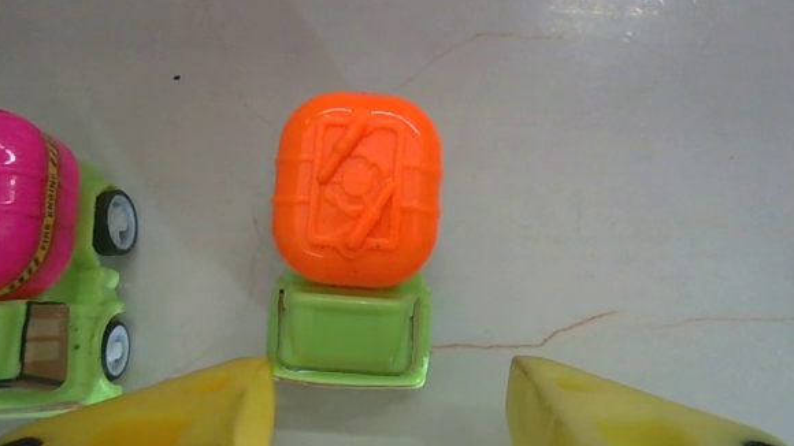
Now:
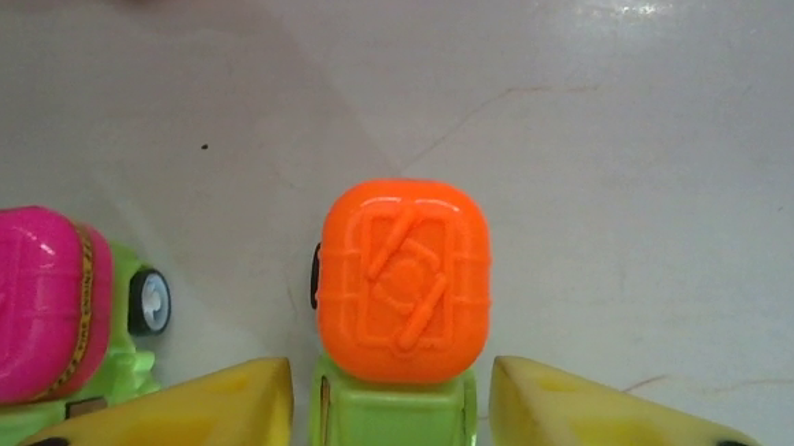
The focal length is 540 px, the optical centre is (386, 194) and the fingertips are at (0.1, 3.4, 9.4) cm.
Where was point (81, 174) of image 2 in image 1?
[51, 99]
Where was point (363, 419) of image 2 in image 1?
[312, 319]
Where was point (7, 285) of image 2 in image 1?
out of view
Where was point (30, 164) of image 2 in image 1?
[0, 88]
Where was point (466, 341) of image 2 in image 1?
[413, 245]
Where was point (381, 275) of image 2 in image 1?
[332, 178]
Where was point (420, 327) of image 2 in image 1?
[367, 227]
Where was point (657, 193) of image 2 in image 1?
[616, 138]
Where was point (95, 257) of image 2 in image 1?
[60, 164]
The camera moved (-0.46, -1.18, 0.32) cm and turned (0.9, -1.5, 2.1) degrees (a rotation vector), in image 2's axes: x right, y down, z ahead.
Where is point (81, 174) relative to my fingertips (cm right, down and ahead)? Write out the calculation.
In image 1: (51, 99)
Lens distortion: small
Without the rotation = (51, 99) rotated by (-0.9, 1.5, -2.1) degrees = (68, 121)
Disparity in y = 121 − 174 = -53 px
Pixels from centre = 121 − 194 = -73 px
Depth = (focal length × move down − pixels from centre × move ahead) ÷ disparity = (540 × (-1.18) − (-73) × 0.32) ÷ (-53) = (-637.2 − (-23.36)) ÷ (-53) = -613.84 ÷ (-53) = 11.6 cm
Right of the camera = (x − centre x) × depth ÷ focal length = (81 − 386) × 11.6 ÷ 540 = -6.6 cm
Down from the camera = (y − centre y) × depth ÷ focal length = (174 − 194) × 11.6 ÷ 540 = -0.4 cm
From the fingertips = (right, down, depth) − fingertips = (-6.6, -0.4, 11.6) − (0.1, 3.4, 9.4) = (-6.7, -3.8, 2.2) cm
If I closed now, would that point be between the fingertips? no
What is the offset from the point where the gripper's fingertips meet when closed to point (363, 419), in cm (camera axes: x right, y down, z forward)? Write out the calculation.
In image 1: (312, 319)
Lens distortion: small
Without the rotation = (312, 319) rotated by (-0.9, 1.5, -2.1) degrees = (331, 330)
Disparity in y = 330 − 419 = -89 px
Pixels from centre = 330 − 194 = 136 px
Depth = (focal length × move down − pixels from centre × move ahead) ÷ disparity = (540 × (-1.18) − 136 × 0.32) ÷ (-89) = (-637.2 − 43.52) ÷ (-89) = -680.72 ÷ (-89) = 7.6 cm
Right of the camera = (x − centre x) × depth ÷ focal length = (363 − 386) × 7.6 ÷ 540 = -0.3 cm
Down from the camera = (y − centre y) × depth ÷ focal length = (419 − 194) × 7.6 ÷ 540 = 3.2 cm
From the fingertips = (right, down, depth) − fingertips = (-0.3, 3.2, 7.6) − (0.1, 3.4, 9.4) = (-0.4, -0.2, -1.8) cm
If I closed now, would that point be between the fingertips? yes
